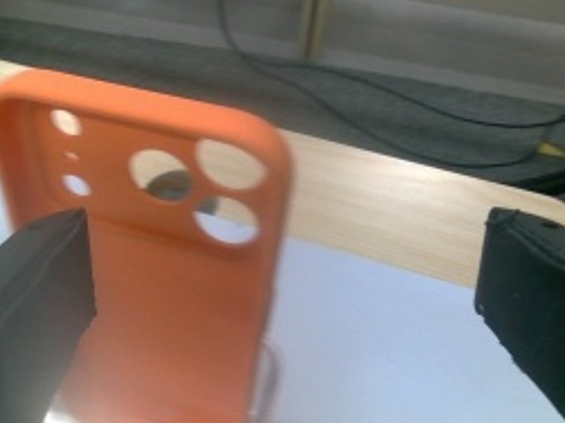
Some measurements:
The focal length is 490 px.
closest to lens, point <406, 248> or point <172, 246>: point <172, 246>
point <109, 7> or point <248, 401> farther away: point <109, 7>
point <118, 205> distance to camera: 12.9 cm
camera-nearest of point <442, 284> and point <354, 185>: point <442, 284>
